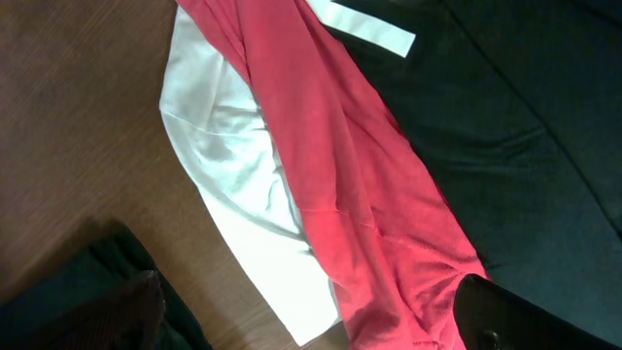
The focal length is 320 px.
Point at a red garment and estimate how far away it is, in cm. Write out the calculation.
Location: (394, 252)
Edges: (291, 189), (400, 134)
Apparent size = √((400 − 291)² + (189 − 134)²) = 122 px
Physical size ≈ 8.5 cm
Distance = focal length × physical size / apparent size = 320 × 8.5 / 122 = 22.3 cm
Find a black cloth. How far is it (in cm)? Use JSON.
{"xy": [510, 130], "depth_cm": 20.0}
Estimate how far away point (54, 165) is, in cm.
26.3
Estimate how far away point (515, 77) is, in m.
0.195
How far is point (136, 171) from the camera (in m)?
0.255
